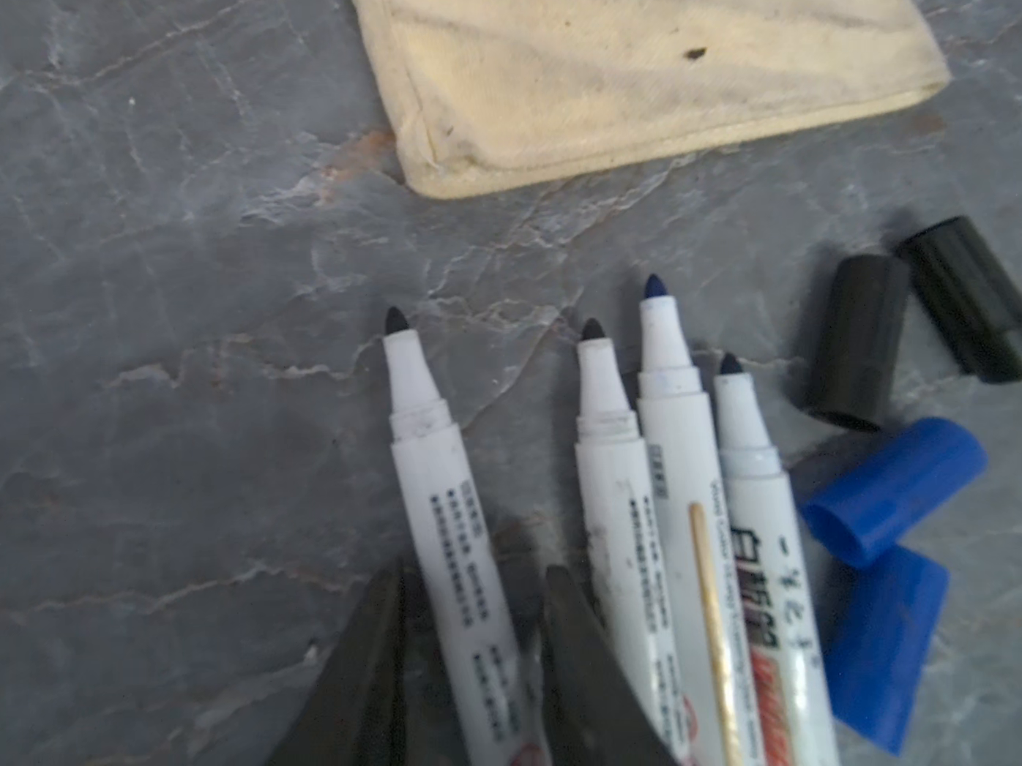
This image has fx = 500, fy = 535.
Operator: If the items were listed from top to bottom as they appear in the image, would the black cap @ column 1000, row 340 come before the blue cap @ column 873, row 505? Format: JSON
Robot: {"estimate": "yes"}
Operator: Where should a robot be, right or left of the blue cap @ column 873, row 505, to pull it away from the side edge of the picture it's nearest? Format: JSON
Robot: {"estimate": "left"}
